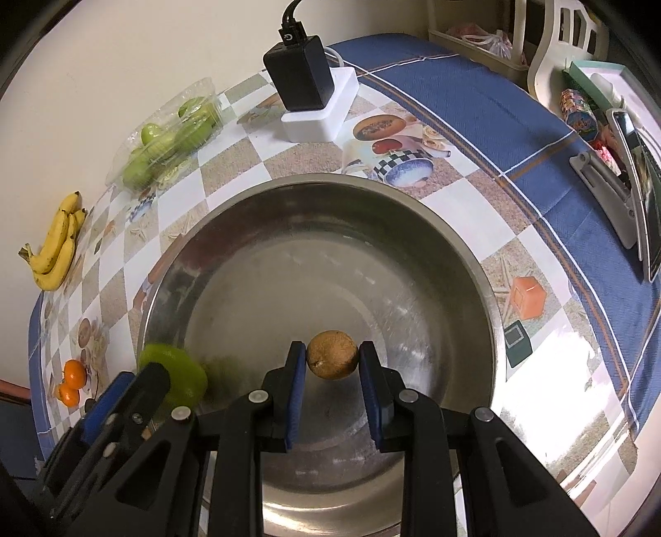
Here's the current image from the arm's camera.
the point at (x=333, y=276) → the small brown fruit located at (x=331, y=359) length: 6.4 cm
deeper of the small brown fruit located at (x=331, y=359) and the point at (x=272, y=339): The point at (x=272, y=339)
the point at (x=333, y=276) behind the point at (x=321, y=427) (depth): 2.7 cm
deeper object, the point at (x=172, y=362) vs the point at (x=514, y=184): The point at (x=514, y=184)
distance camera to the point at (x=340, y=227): 16.7 cm
